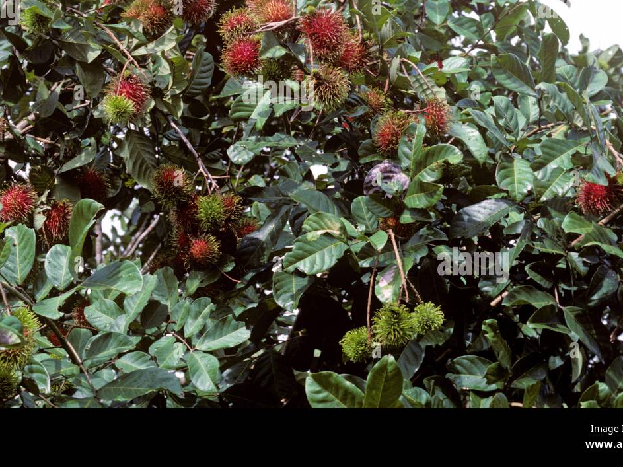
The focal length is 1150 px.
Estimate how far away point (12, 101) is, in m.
1.516
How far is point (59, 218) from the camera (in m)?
1.395
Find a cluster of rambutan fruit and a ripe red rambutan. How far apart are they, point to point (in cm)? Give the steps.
Cluster of rambutan fruit: at (197, 221), depth ≈ 140.0 cm
Ripe red rambutan: at (324, 32), depth ≈ 133.1 cm
Difference in the image plane ≈ 27.0 cm
Depth difference = 140.0 - 133.1 = 6.9 cm
Distance = √(difference in the image plane² + depth difference²) = √(27.0² + 6.9²) = 27.9 cm
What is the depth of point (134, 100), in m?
1.375
